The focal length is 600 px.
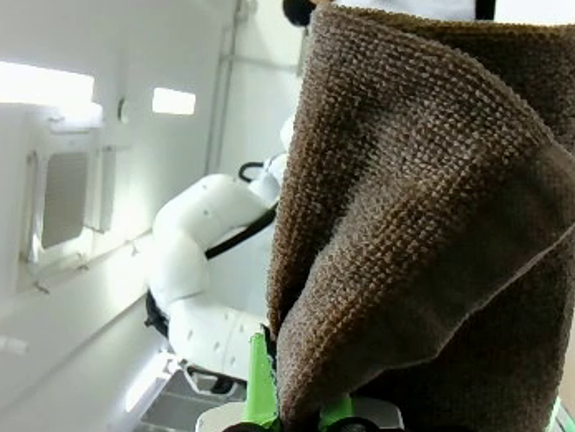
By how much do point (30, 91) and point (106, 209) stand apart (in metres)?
1.149

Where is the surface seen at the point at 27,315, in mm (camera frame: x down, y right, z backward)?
(520, -1326, -2882)

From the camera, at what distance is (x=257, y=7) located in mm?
5520

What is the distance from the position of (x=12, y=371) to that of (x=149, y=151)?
200.8 centimetres

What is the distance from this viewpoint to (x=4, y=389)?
2.693 metres

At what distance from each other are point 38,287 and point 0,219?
53.2 centimetres

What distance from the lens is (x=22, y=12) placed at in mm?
2501

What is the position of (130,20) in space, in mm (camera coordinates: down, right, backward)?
(-1250, -1011, -3661)

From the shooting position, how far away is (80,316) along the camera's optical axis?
137.28 inches

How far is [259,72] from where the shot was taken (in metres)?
5.584

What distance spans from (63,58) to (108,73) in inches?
20.61

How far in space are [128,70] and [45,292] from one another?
5.082 feet

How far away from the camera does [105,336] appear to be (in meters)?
3.883

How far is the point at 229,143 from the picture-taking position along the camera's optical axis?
566.5 cm

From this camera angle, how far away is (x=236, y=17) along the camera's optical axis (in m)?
5.528

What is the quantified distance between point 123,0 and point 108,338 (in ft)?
7.329

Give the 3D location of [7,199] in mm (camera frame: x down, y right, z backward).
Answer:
(-67, -1299, -2610)

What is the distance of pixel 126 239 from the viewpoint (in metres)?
4.082

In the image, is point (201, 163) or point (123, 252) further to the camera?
point (201, 163)
